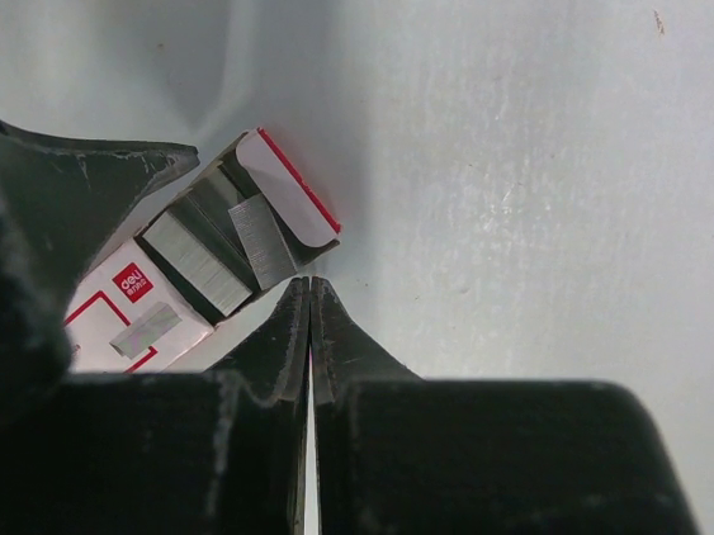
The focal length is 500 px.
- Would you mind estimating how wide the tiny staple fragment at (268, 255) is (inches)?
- 0.5 in
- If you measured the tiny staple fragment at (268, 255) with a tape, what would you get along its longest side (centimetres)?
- 2.5 cm
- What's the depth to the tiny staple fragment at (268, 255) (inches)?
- 5.8 in
